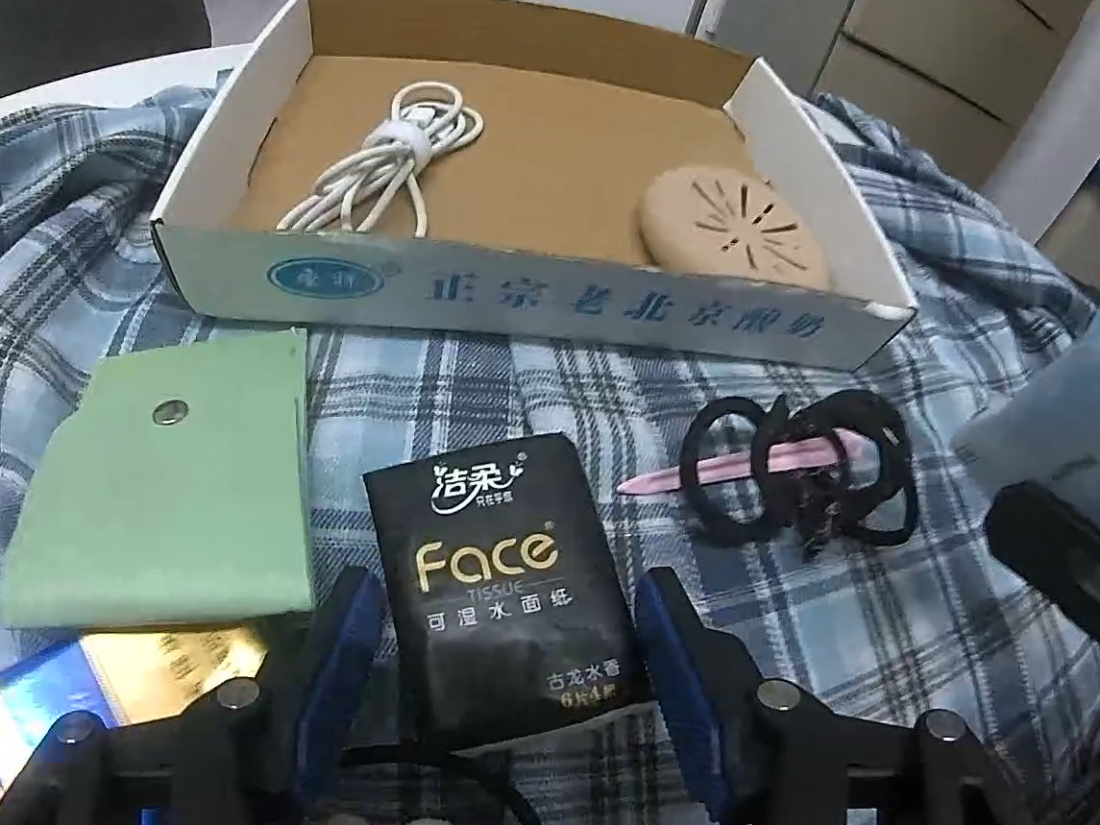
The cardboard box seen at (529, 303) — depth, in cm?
16.3 cm

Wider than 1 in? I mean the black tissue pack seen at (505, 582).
Yep

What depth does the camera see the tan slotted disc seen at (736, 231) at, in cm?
20.5 cm

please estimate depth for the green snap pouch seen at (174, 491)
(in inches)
4.4 in

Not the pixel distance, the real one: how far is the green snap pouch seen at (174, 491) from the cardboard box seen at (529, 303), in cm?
10.5 cm

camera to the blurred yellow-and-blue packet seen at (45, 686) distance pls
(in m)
0.083 m

